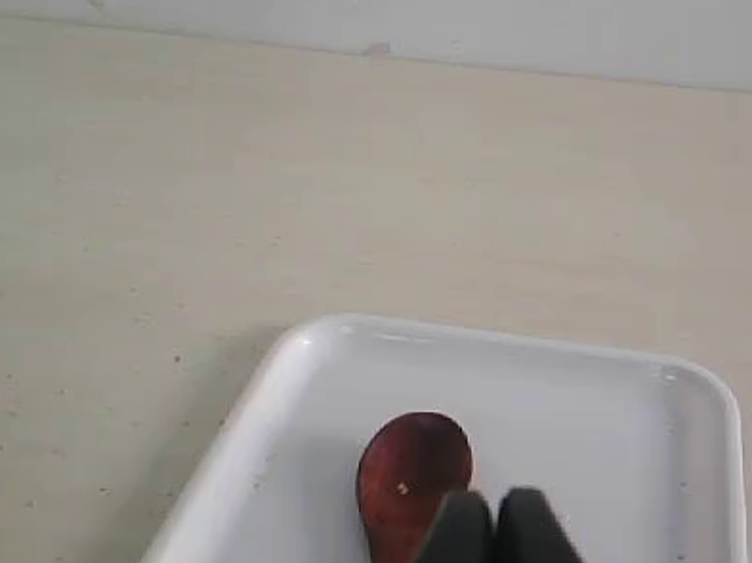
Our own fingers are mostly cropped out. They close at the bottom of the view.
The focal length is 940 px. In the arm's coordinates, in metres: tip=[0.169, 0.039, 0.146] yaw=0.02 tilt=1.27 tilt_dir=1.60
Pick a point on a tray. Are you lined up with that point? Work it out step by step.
Tray: pixel (607, 460)
Going straight down, the gripper lands: below the picture
Gap right in the picture ~ 0.041 m
Gap up in the picture ~ 0.183 m
Picture right, in the arm's axes = (cos(yaw), sin(yaw)) = (cos(0.02), sin(0.02)) = (1.000, 0.020)
Picture up, in the arm's axes = (-sin(yaw), cos(yaw)) = (-0.020, 1.000)
Move = gap right * picture right + gap up * picture up = 0.041 * (1.000, 0.020) + 0.183 * (-0.020, 1.000) = (0.037, 0.184) m
Goal = tip + move = (0.169, 0.039) + (0.037, 0.184) = (0.206, 0.223) m
Length of the move = sqrt(0.037**2 + 0.184**2) = 0.188 m
Lined up (within 0.02 m)? 0.188 >= 0.02, so no
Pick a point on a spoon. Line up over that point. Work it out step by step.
Spoon: pixel (411, 476)
Going straight down, the gripper lands: below the picture
Gap right in the picture ~ -0.034 m
Gap up in the picture ~ 0.157 m
Picture right, in the arm's axes = (cos(yaw), sin(yaw)) = (cos(0.02), sin(0.02)) = (1.000, 0.020)
Picture up, in the arm's axes = (-sin(yaw), cos(yaw)) = (-0.020, 1.000)
Move = gap right * picture right + gap up * picture up = -0.034 * (1.000, 0.020) + 0.157 * (-0.020, 1.000) = (-0.037, 0.156) m
Goal = tip + move = (0.169, 0.039) + (-0.037, 0.156) = (0.132, 0.195) m
Length of the move = sqrt((-0.037)**2 + 0.156**2) = 0.160 m
Lined up before moving (within 0.02 m)? 0.160 >= 0.02, so no
